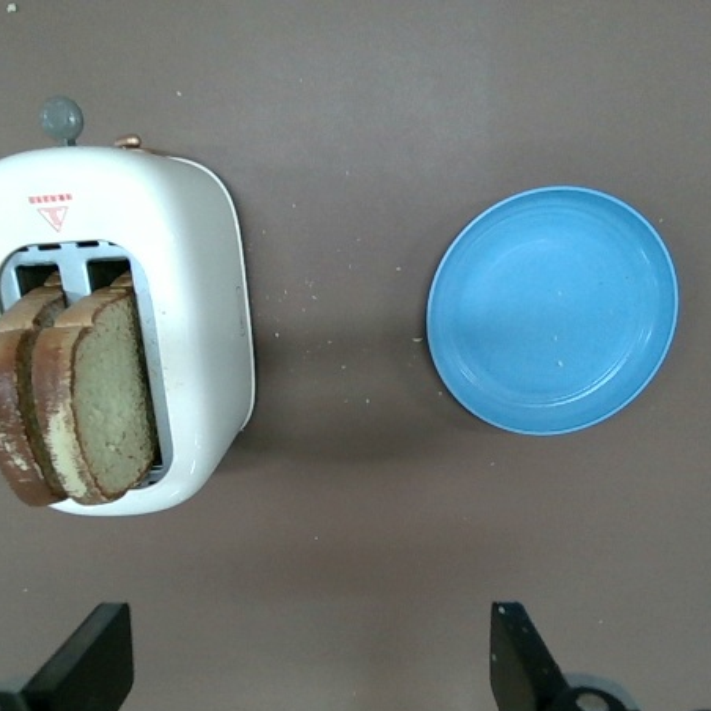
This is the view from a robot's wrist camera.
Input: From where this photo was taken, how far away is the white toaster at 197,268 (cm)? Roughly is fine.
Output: ~36 centimeters.
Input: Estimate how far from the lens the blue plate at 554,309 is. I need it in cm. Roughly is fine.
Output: ~50 centimeters.
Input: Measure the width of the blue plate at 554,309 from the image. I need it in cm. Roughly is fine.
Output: ~20 centimeters.
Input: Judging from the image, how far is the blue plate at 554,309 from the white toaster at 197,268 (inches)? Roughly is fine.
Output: ~11 inches.
